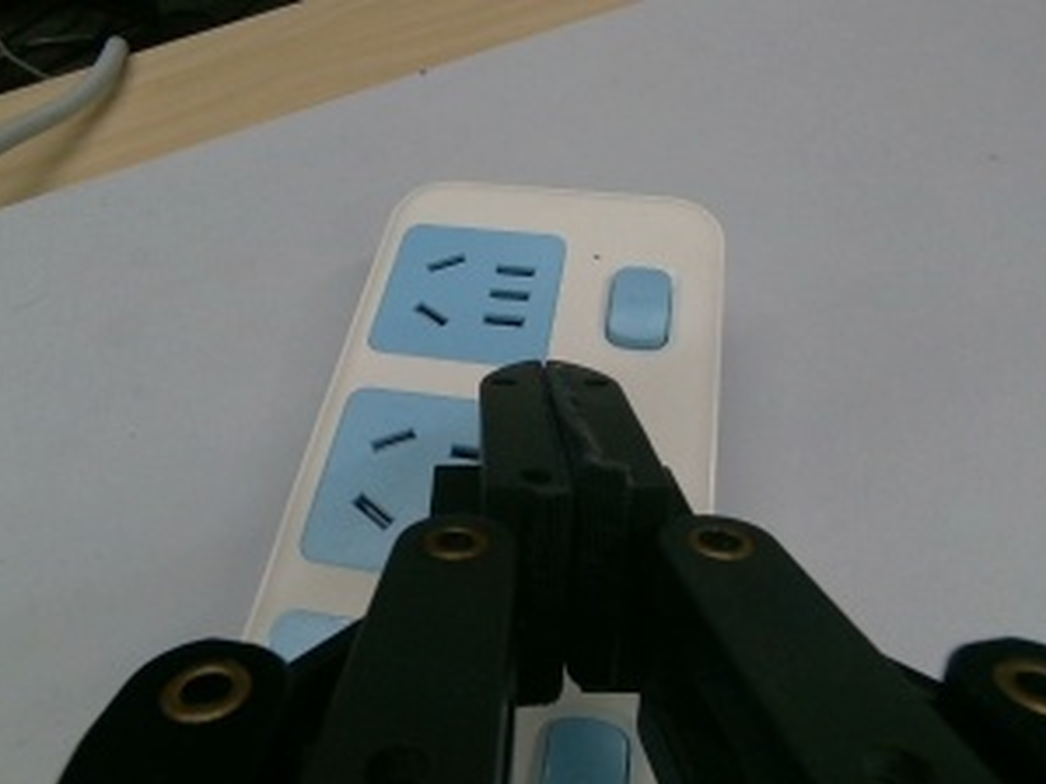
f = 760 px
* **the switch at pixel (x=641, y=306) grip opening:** 1.2cm
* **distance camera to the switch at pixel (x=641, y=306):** 14.1cm
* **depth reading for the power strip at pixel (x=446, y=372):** 13.9cm
